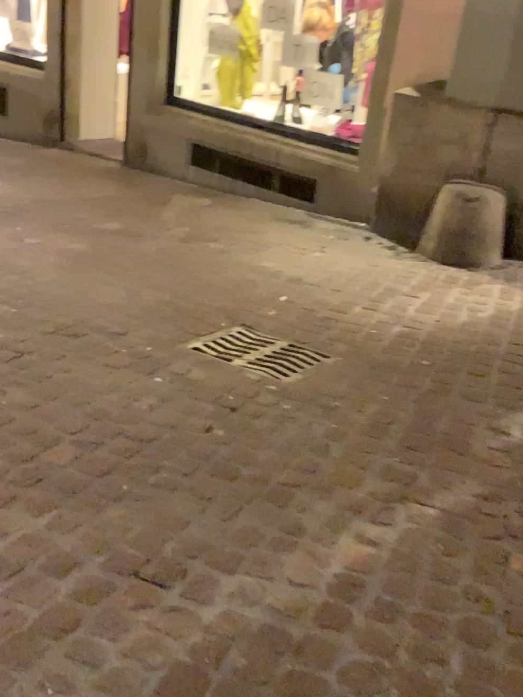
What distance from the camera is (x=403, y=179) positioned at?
493 centimetres

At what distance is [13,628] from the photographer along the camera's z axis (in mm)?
1776

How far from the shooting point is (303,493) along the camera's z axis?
236 centimetres

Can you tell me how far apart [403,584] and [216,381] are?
1.20 metres

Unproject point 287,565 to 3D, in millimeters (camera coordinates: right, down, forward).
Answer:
(63, 520, 2042)

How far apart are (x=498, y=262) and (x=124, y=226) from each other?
6.91ft

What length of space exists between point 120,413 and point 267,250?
2110mm

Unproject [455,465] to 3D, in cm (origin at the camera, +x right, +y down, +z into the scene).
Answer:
(59, 36, 257)

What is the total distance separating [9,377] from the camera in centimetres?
290

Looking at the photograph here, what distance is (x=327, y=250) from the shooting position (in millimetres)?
4703

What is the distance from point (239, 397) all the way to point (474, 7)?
9.39ft

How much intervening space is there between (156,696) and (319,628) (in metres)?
0.39

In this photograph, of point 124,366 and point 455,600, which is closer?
point 455,600

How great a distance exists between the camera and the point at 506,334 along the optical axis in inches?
142

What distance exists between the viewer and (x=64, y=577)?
1943mm

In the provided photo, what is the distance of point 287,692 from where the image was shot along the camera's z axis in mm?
1657

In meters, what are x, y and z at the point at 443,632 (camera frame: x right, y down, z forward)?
(0.40, 0.62, 1.86)

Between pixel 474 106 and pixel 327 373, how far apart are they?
222 cm

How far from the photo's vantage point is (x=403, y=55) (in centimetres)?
489
